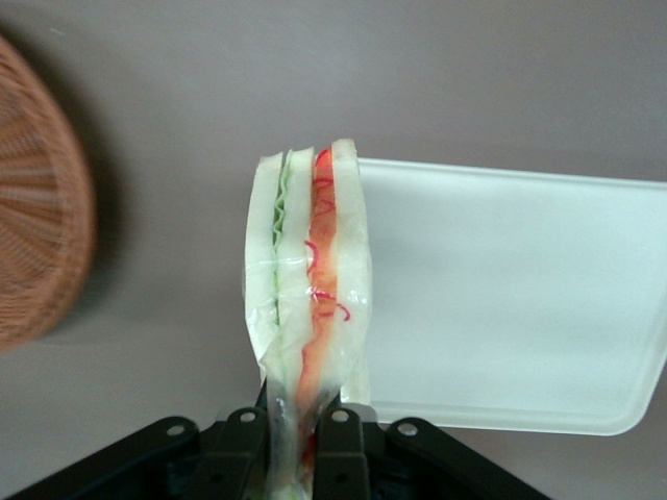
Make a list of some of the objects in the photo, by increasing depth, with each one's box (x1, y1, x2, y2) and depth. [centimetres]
brown wicker basket: [0, 38, 94, 351]; 33.9 cm
white plastic tray: [361, 159, 667, 434]; 38.3 cm

